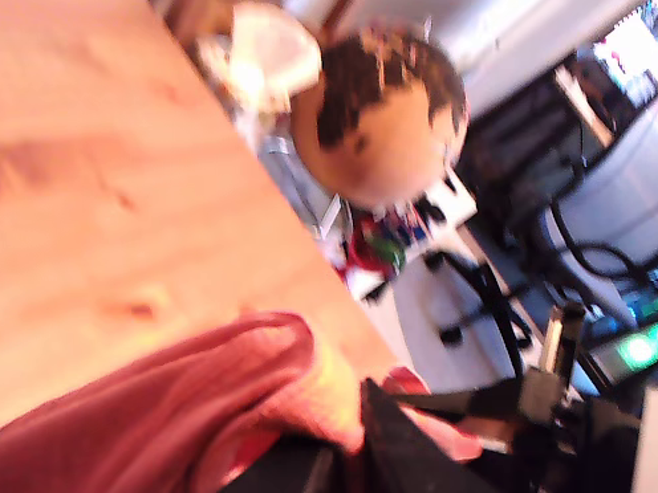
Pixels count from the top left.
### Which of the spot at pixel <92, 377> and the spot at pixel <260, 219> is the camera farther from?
As for the spot at pixel <92, 377> and the spot at pixel <260, 219>, the farther away is the spot at pixel <260, 219>.

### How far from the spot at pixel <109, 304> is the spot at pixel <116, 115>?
The spot at pixel <116, 115> and the spot at pixel <109, 304> sit about 19.8 centimeters from each other.

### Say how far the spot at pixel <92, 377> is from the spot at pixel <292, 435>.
Between the spot at pixel <92, 377> and the spot at pixel <292, 435>, the distance is 33.2 centimeters.

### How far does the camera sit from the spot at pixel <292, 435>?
From where the picture was taken, the spot at pixel <292, 435> is about 10.1 centimeters away.

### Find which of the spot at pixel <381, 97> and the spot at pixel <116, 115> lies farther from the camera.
Of the spot at pixel <381, 97> and the spot at pixel <116, 115>, the one with the larger depth is the spot at pixel <381, 97>.

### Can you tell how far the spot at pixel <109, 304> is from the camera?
From the lens, the spot at pixel <109, 304> is about 43.3 centimeters away.

